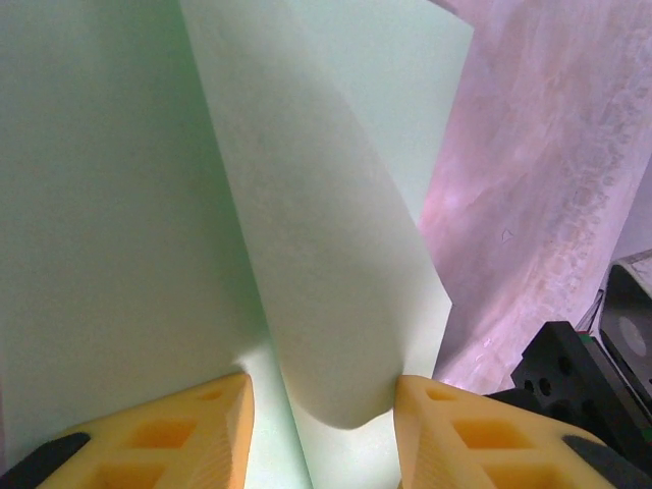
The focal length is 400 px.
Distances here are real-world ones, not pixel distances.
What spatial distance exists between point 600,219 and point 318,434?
1.245 ft

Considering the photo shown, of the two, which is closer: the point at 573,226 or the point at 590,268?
the point at 573,226

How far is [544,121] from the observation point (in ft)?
0.580

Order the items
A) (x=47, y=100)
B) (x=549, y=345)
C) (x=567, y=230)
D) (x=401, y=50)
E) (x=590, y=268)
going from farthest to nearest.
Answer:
(x=590, y=268), (x=567, y=230), (x=549, y=345), (x=401, y=50), (x=47, y=100)

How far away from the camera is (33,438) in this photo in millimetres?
62

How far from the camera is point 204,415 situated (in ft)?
0.234

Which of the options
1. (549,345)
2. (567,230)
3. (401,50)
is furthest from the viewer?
(567,230)

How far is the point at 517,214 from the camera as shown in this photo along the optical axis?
192 millimetres

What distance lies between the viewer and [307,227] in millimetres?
76

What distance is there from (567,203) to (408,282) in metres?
0.221

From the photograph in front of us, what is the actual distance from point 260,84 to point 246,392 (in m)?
0.063

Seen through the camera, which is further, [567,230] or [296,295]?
[567,230]

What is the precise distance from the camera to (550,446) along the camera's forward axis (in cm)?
6.2

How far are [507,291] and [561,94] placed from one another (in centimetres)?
10.5

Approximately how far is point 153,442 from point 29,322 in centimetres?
3.0

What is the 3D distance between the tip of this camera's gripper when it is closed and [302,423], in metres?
0.018

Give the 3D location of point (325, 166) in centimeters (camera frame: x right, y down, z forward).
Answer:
(0.1, -1.5, 7.4)

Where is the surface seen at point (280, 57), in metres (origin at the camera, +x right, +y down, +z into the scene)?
(-0.006, -0.031, 0.065)

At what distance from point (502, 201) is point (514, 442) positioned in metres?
0.126

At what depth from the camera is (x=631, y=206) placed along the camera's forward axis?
0.499 meters

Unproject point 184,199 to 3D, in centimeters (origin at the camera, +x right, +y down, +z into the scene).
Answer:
(-2.2, -0.8, 6.7)

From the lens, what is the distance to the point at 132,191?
0.060 meters

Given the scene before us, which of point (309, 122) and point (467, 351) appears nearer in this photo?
point (309, 122)

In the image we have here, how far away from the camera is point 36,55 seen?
0.047 metres

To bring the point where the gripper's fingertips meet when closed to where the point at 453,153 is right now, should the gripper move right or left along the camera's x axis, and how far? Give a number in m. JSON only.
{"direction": "right", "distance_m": 0.042}

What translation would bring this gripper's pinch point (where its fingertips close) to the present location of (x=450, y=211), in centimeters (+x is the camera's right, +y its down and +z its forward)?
(4.5, -4.7, 4.6)

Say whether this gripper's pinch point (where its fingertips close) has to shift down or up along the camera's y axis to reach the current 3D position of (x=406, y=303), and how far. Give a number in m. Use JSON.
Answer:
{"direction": "up", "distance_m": 0.021}
